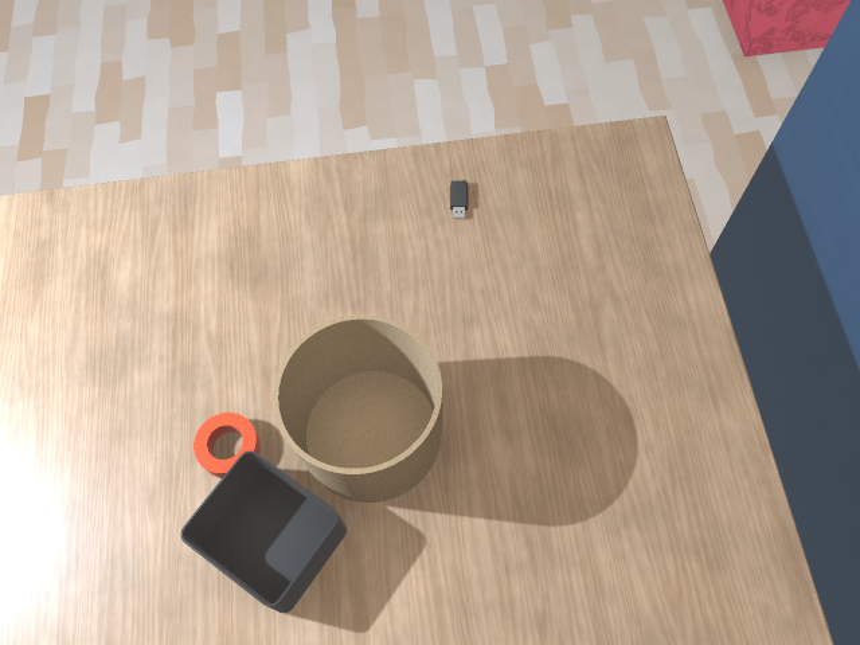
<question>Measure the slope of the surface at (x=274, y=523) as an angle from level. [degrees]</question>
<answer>0</answer>
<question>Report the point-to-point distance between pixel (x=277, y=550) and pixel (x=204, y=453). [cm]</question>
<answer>11</answer>
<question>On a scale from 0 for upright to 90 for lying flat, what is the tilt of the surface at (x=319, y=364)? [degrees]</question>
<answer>2</answer>
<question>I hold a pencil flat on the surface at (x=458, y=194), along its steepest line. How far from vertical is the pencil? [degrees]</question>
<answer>90</answer>
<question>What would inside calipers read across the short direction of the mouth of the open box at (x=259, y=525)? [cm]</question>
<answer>9</answer>
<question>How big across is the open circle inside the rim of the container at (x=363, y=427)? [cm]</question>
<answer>13</answer>
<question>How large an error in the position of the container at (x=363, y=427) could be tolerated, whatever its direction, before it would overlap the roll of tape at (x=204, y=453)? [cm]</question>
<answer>4</answer>
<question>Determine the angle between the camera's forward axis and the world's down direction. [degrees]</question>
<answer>26</answer>
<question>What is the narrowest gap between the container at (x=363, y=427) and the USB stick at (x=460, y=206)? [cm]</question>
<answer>18</answer>
